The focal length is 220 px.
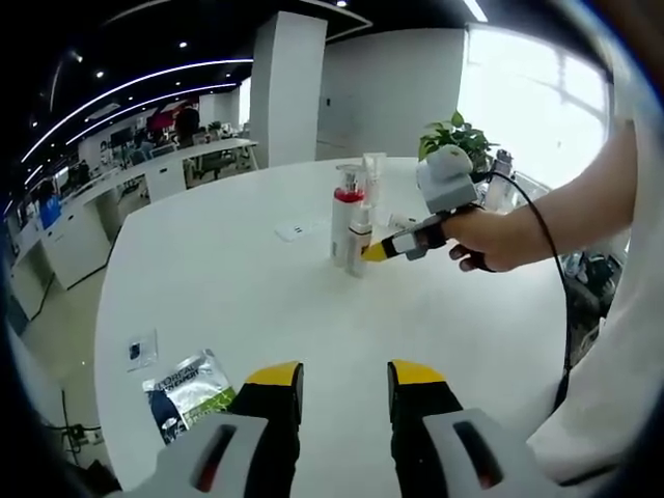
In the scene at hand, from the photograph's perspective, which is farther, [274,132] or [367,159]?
[274,132]

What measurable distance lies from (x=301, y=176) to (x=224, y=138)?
4.161 m

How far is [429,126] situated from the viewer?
3.206 feet

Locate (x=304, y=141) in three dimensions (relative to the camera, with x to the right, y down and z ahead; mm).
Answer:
(-489, -1562, 2477)

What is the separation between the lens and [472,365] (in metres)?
0.233

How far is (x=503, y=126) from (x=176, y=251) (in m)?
2.635

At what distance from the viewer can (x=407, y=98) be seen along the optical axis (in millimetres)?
2018

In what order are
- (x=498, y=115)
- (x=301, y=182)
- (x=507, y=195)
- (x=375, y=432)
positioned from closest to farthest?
1. (x=375, y=432)
2. (x=301, y=182)
3. (x=507, y=195)
4. (x=498, y=115)

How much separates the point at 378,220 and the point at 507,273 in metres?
0.346

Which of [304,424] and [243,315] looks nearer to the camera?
[304,424]

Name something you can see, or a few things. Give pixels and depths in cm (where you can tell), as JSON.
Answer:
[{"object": "green-and-silver packet", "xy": [187, 389], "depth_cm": 17.3}, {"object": "paper slip", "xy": [294, 229], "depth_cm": 46.2}, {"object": "potted plant", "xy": [457, 136], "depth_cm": 74.4}, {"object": "small card", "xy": [140, 351]}, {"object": "round white table", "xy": [228, 291], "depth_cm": 30.8}, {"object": "small white pump bottle", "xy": [360, 241], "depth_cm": 31.8}]

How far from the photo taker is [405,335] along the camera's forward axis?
27.3cm

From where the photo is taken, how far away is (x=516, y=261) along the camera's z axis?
184mm

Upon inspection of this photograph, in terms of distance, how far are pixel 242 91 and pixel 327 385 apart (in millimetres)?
6612

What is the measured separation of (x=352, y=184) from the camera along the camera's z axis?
30.0 centimetres

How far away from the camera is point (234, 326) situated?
0.260m

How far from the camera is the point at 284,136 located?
89.33 inches

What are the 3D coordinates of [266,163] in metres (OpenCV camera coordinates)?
(-0.938, -1.224, 2.373)
